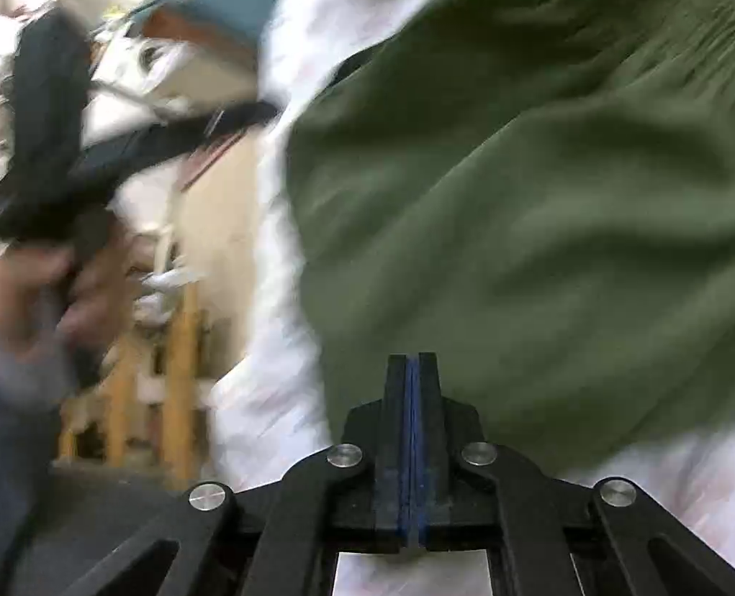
Check if the spot at pixel (433, 438) is closer to camera than the spot at pixel (570, 49).

Yep

Depth of the spot at pixel (669, 256) from the viewer in centimeters?

The spot at pixel (669, 256) is at a depth of 13.1 centimetres.

Not the pixel distance, the real one: how far is the spot at pixel (220, 42) from the spot at pixel (570, 49) in centimeters?

The estimated distance from the spot at pixel (570, 49) to the spot at pixel (220, 42) is 45.5 centimetres.

Compare the depth of the spot at pixel (170, 223) and the spot at pixel (361, 441). Which is farther?

Comparing the spot at pixel (361, 441) and the spot at pixel (170, 223), the more distant object is the spot at pixel (170, 223).

which is deeper the spot at pixel (220, 42) or the spot at pixel (571, 261)

Given the spot at pixel (220, 42) and the spot at pixel (571, 261), the farther one from the lens is the spot at pixel (220, 42).

